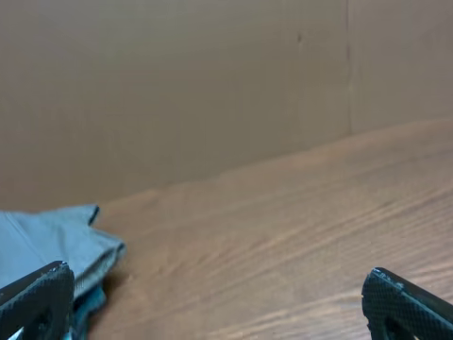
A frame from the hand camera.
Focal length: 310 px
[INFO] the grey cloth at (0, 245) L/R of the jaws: left
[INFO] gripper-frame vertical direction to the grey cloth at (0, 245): down
